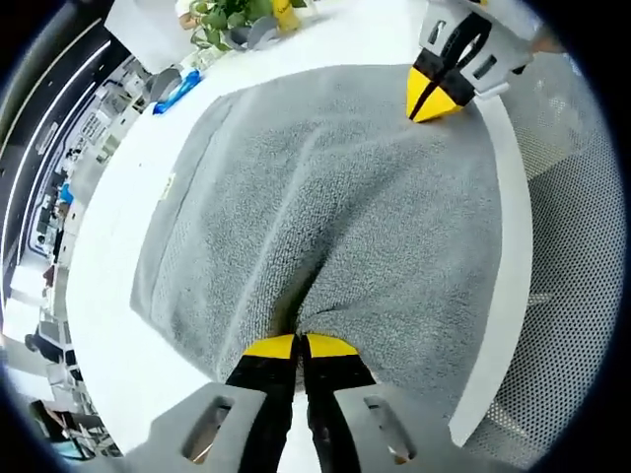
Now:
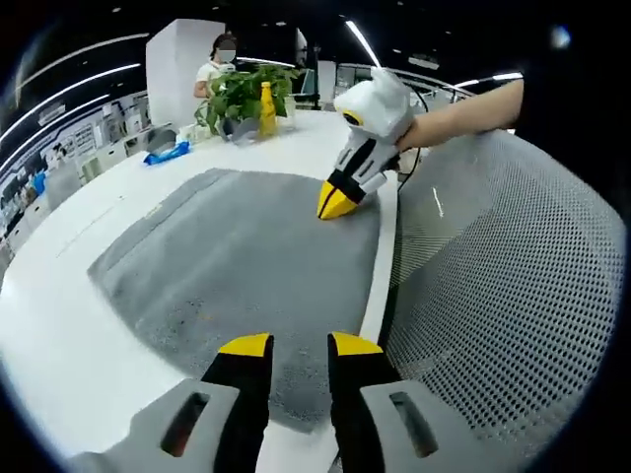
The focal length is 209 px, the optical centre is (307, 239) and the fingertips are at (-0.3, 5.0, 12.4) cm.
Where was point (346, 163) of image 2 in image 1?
[442, 43]
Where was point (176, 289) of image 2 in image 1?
[247, 294]
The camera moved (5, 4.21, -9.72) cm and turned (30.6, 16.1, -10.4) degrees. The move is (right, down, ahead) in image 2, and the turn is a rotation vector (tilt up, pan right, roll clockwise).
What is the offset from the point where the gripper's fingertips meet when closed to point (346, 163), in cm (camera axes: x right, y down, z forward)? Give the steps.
Match in image 1: (442, 43)
Lens distortion: too large to triangulate
Depth by eye: about 25.7 cm
Right of the camera: about 5.1 cm
Down from the camera: about -10.0 cm
Offset = (right, down, depth) - fingertips = (5.1, -10.0, 25.7) - (-0.3, 5.0, 12.4) = (5.4, -15.0, 13.3) cm
Between the fingers? no
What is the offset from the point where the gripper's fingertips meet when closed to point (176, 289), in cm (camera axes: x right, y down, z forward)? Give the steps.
Match in image 1: (247, 294)
Lens distortion: large, but it has little effect on this depth
With the camera's turn undone = (247, 294) rotated by (-30.6, -16.1, 10.4) degrees = (104, 449)
Disparity in y = 449 - 289 = 160 px
Pixels from centre = 449 - 239 = 210 px
Depth = (focal length * move down - pixels from centre * move ahead) / disparity = (209 * 4.21 - 210 * (-9.72)) / 160 = (879.89 - (-2041.2)) / 160 = 2921.09 / 160 = 18.3 cm
Right of the camera: about -13.7 cm
Down from the camera: about 5.2 cm
Offset = (right, down, depth) - fingertips = (-13.7, 5.2, 18.3) - (-0.3, 5.0, 12.4) = (-13.4, 0.2, 5.9) cm
Between the fingers? no
